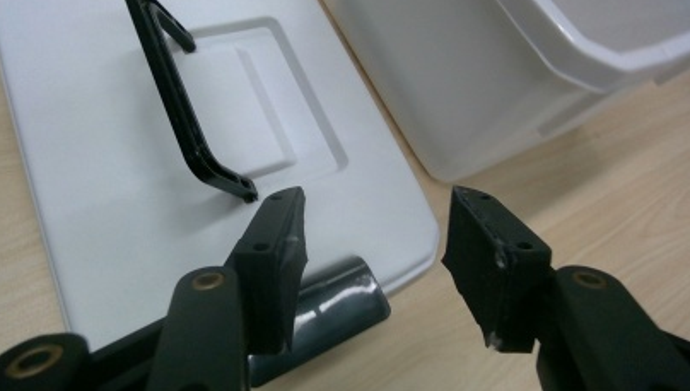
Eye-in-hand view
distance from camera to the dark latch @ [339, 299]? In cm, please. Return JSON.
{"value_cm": 15.7}

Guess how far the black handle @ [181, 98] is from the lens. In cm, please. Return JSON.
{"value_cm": 14.0}

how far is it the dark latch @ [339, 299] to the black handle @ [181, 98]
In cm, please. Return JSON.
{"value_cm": 10.3}

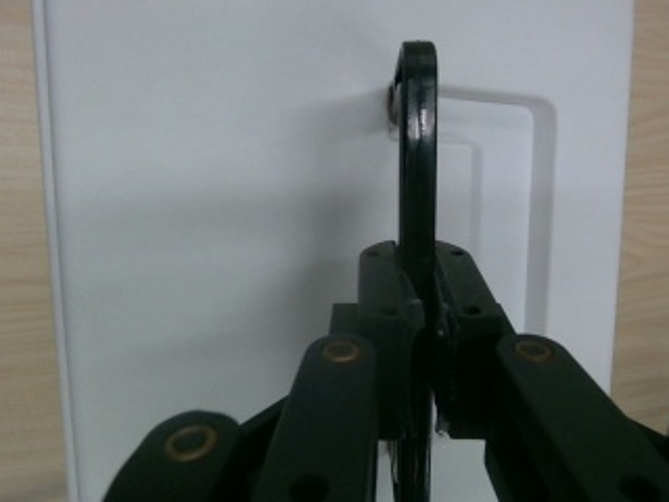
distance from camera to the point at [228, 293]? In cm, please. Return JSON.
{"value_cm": 27.3}

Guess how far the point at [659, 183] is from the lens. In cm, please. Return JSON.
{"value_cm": 35.6}

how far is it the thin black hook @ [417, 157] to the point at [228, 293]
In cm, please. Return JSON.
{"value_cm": 20.1}

